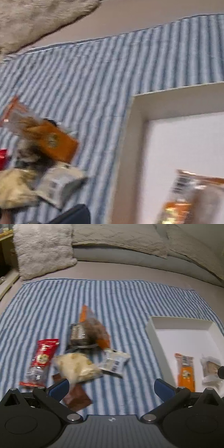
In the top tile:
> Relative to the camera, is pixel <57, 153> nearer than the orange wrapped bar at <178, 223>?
no
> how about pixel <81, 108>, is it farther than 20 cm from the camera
yes
